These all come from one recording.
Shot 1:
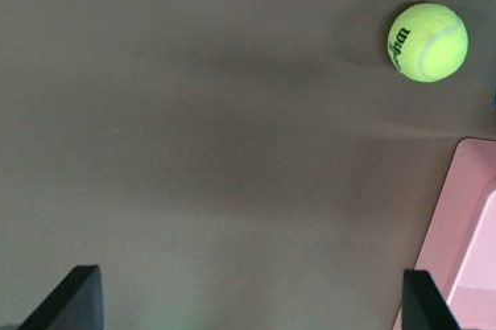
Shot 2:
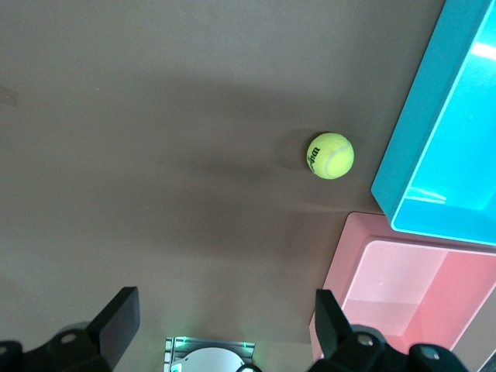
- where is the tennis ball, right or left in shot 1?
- right
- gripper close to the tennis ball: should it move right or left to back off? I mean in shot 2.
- left
